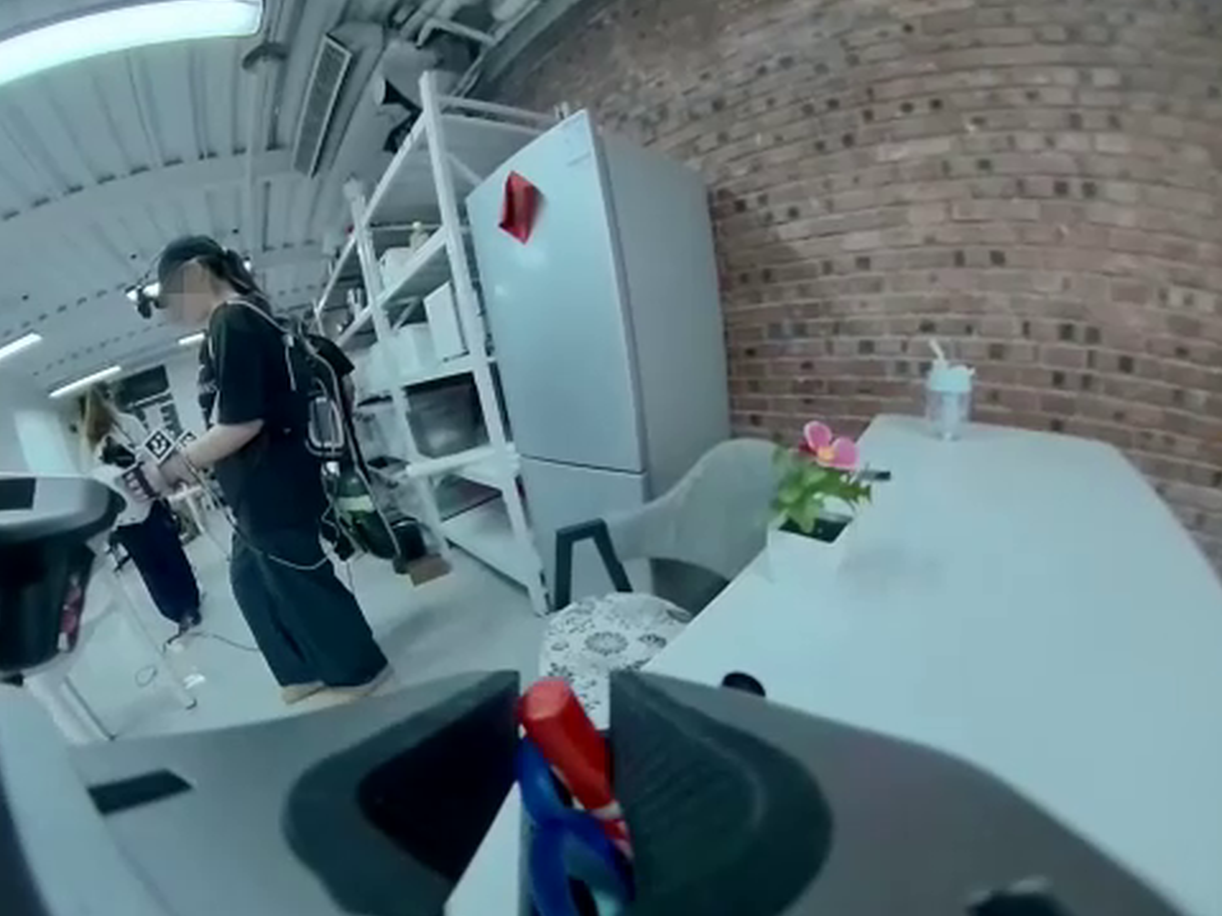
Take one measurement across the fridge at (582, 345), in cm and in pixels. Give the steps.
True size ≈ 70.1 cm
Edge pixels: (497, 361), (720, 321)
Size in the image = √((720 - 497)² + (361 - 321)²) = 227 px
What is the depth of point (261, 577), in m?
1.033
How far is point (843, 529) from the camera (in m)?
0.322
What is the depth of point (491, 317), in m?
1.145
